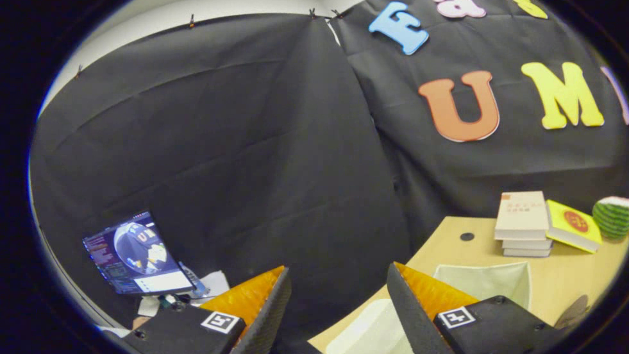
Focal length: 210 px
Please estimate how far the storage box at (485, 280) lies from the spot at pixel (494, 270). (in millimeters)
About 35 mm
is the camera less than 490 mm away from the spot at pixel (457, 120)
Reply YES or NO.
NO
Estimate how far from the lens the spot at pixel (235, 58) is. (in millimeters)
About 668 mm
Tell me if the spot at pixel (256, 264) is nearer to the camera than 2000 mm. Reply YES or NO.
YES
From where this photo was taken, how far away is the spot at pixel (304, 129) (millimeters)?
About 786 mm
